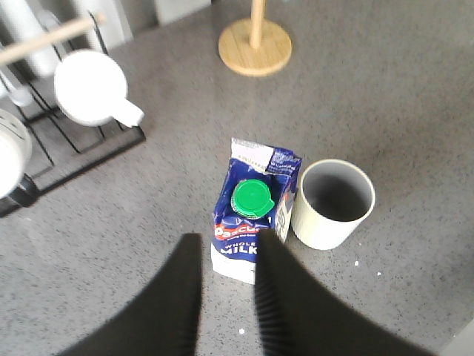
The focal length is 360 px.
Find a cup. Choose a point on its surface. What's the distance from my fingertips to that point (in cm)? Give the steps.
Where the fingertips would meet: at (235, 267), depth ~ 11.6 cm
Cup: at (331, 222), depth ~ 39.8 cm
Ahead = object depth - fingertip depth = 39.8 - 11.6 = 28.2 cm
Right of the fingertips ~ 10.3 cm
Down from the fingertips ~ 3.2 cm
Total distance = sqrt(ahead**2 + right**2 + down**2) = sqrt(28.2**2 + 10.3**2 + 3.2**2) = 30.2 cm
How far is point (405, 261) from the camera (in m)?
0.47
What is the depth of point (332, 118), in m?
0.59
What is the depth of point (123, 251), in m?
0.48
